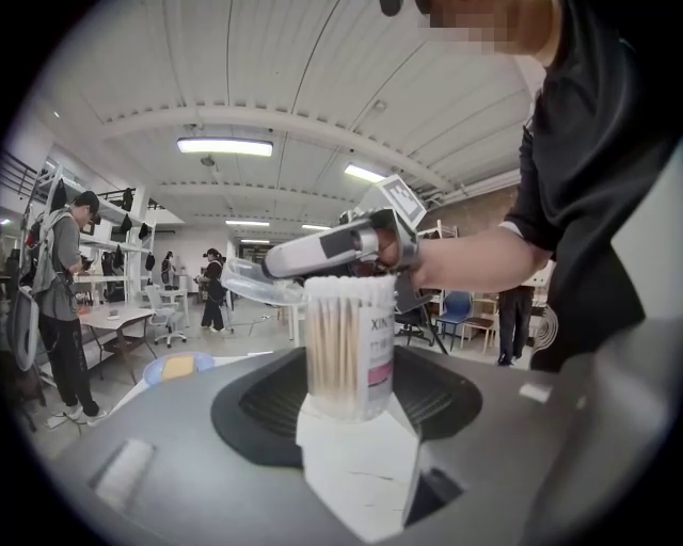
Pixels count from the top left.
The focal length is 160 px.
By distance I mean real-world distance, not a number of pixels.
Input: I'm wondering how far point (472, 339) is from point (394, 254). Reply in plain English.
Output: Approximately 3.01 metres.
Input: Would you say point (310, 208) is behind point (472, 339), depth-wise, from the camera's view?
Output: yep
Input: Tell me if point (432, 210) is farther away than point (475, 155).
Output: yep
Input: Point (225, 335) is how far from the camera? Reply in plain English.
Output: About 2.32 metres from the camera.
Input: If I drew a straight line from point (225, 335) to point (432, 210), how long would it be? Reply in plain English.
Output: Just about 4.88 metres.
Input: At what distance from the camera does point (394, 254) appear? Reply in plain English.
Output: Estimated at 0.16 metres.
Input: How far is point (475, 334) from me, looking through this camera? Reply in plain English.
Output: Depth: 2.15 metres.
